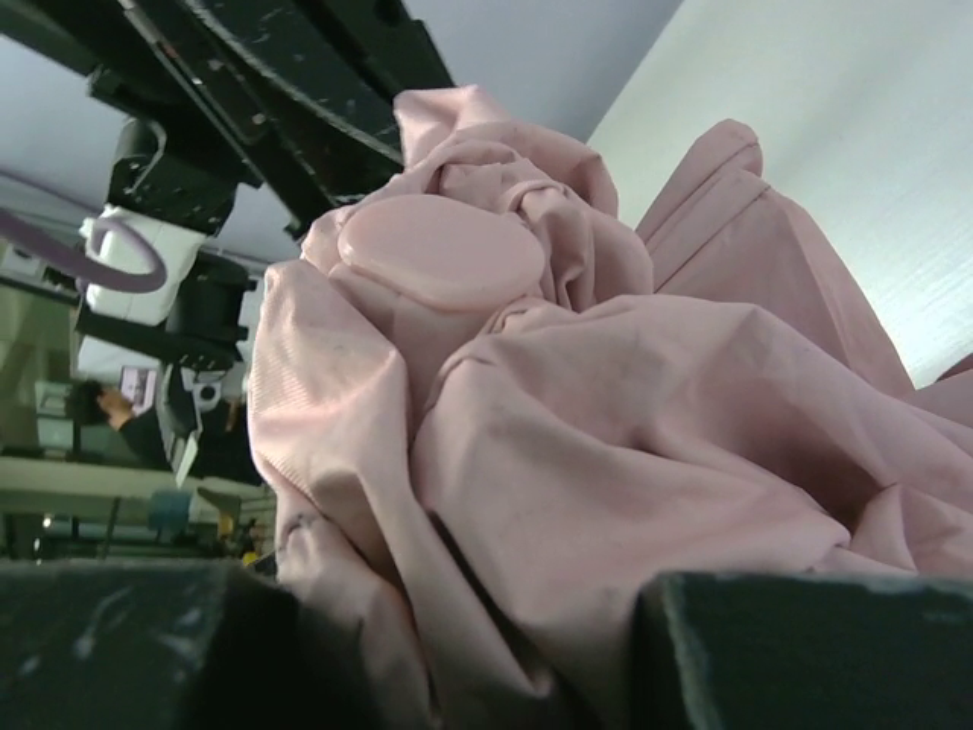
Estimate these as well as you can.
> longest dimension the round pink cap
1.1 inches
